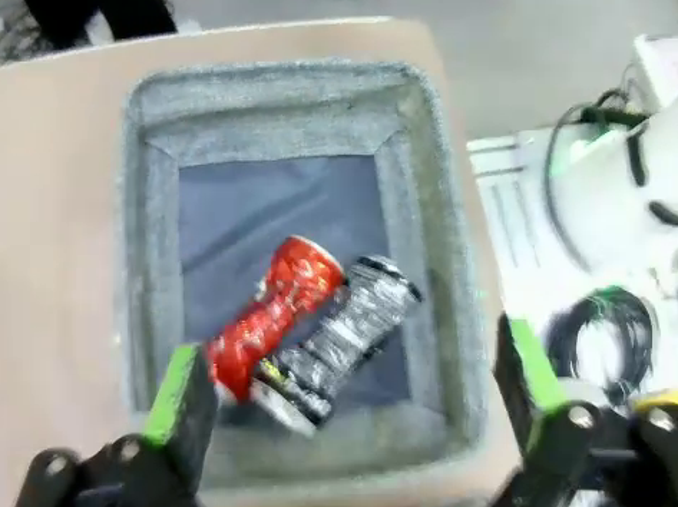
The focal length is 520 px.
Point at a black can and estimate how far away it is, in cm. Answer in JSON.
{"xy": [347, 325], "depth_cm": 33.9}
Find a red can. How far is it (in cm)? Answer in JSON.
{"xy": [275, 314], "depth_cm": 32.4}
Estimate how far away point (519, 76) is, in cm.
158.6
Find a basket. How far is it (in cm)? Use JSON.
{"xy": [284, 92], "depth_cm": 37.0}
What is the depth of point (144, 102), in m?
0.35
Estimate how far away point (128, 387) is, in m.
0.28
